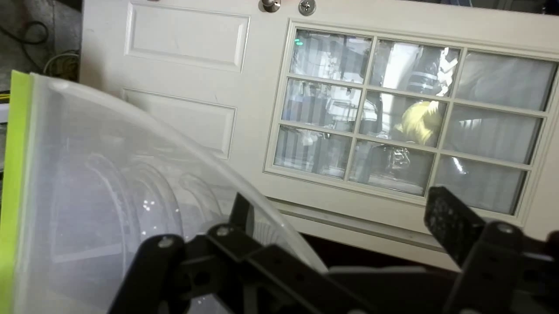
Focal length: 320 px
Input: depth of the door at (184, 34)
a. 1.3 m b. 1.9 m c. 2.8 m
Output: a. 1.3 m
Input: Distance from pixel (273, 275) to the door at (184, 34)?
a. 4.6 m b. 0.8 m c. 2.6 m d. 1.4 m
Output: d. 1.4 m
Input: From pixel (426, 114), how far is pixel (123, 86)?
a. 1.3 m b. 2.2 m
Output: a. 1.3 m
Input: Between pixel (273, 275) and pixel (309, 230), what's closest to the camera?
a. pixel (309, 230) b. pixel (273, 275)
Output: b. pixel (273, 275)
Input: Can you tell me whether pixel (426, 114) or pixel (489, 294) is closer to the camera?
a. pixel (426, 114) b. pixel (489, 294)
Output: b. pixel (489, 294)
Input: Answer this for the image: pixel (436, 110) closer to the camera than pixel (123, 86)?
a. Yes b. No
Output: a. Yes
